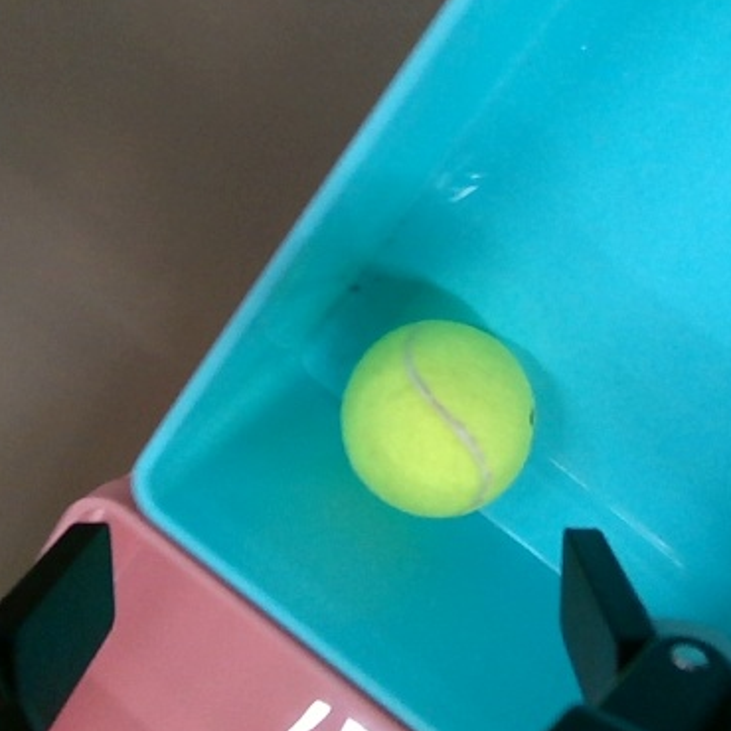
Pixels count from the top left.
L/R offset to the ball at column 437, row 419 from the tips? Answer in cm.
right: 2.6 cm
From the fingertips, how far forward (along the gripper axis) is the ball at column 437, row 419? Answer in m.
about 0.086 m
